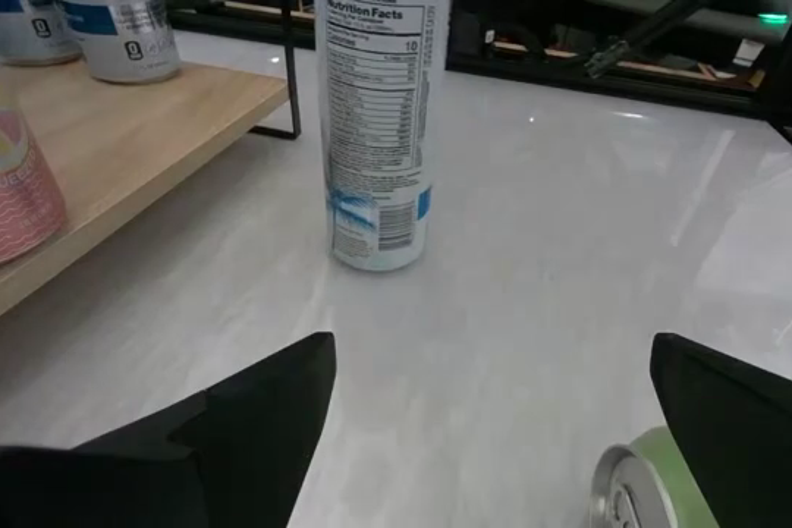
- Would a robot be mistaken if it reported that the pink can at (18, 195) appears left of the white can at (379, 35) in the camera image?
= no
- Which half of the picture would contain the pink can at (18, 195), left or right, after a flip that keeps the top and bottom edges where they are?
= right
